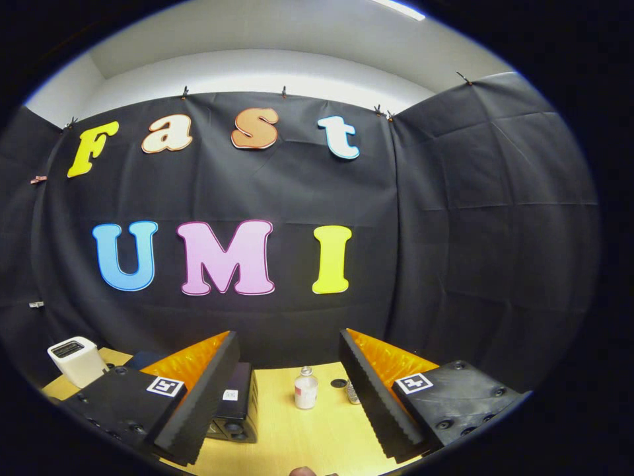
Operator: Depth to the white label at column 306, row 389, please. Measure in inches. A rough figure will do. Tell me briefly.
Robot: Maybe 15 in.
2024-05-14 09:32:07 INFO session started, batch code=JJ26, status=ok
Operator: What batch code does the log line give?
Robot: The batch code in the log line is JJ26.
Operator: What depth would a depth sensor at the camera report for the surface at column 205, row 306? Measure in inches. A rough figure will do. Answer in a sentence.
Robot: I'd estimate 26 in.
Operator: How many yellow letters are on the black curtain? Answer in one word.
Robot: Two
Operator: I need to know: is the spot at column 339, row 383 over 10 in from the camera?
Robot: yes
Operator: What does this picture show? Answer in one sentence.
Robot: A fisheye view shows a gripper with black and orange jaws over a wooden table holding a small bottle and other items, in front of a black curtain with colorful letters on it.
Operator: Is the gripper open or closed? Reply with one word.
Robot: Open
